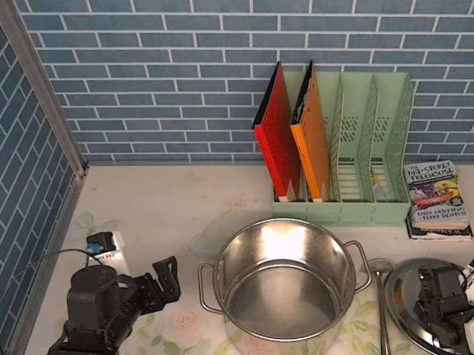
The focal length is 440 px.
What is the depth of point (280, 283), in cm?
96.6
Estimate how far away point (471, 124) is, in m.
1.178
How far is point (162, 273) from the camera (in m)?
0.693
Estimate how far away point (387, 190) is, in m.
1.175
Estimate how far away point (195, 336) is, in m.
0.915
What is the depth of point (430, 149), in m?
1.241
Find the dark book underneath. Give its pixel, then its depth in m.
(465, 231), 1.068 m
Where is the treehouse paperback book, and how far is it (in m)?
(437, 203), 1.089 m
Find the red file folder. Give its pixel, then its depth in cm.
(272, 125), 90.2 cm
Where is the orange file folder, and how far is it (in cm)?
(306, 122), 90.5 cm
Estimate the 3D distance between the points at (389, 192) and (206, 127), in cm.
51.6
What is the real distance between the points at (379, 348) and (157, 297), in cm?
47.2
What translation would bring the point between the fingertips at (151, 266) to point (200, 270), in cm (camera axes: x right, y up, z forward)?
7.9, -1.2, 3.9
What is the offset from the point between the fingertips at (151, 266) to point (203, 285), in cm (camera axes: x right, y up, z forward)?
8.7, -3.6, 1.9
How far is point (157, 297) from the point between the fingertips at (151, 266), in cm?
11.0
